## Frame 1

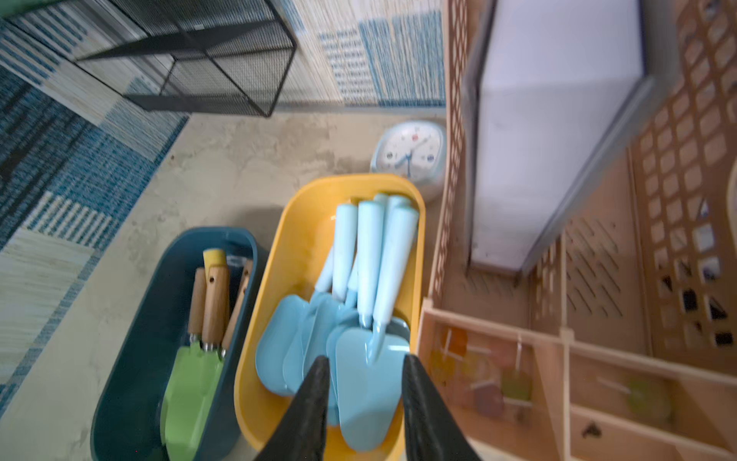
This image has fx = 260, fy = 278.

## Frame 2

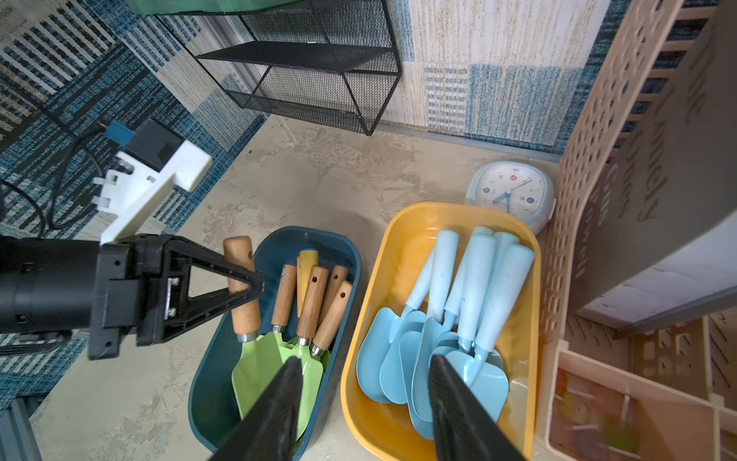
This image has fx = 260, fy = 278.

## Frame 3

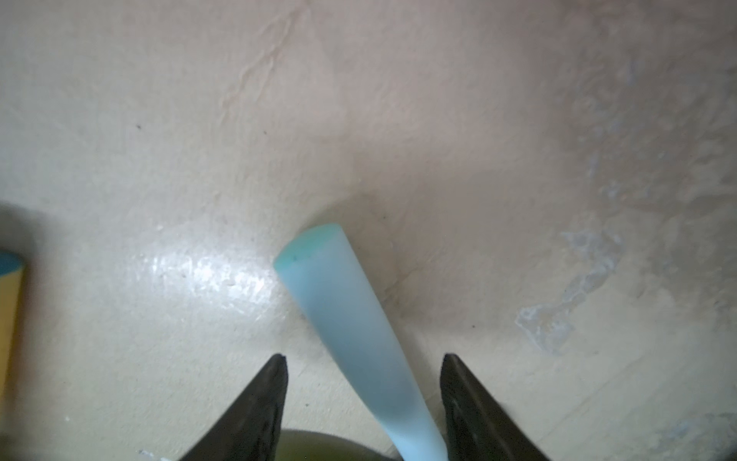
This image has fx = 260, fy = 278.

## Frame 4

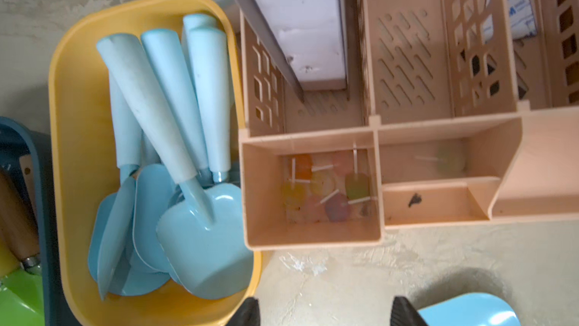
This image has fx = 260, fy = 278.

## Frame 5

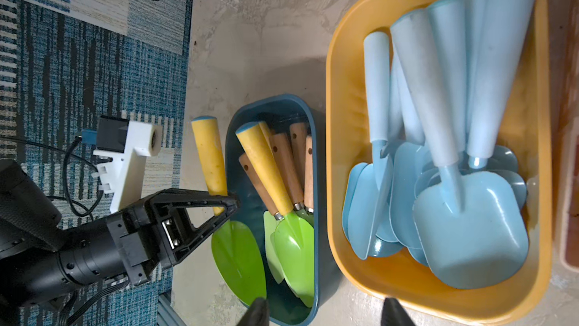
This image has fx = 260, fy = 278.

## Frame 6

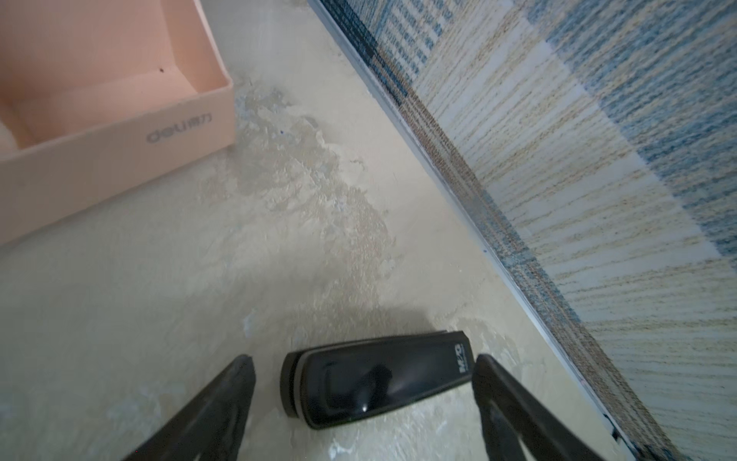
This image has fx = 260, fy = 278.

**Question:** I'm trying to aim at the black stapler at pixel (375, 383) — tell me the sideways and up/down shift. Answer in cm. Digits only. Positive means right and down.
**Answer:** [0.5, 2.4]

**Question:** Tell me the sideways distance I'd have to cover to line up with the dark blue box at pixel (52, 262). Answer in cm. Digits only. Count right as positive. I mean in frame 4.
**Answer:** -22.2

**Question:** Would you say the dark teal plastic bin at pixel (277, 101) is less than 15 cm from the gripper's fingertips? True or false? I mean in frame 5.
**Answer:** False

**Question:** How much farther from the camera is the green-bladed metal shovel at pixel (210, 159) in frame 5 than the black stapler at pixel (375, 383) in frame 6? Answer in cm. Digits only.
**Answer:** 15.7

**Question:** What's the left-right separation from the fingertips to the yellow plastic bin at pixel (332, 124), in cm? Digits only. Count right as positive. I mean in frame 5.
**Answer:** 0.6

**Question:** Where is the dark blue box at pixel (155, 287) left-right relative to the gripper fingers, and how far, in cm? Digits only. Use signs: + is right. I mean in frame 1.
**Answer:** -27.2

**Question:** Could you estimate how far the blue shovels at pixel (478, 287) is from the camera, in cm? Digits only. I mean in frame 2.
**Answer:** 26.8

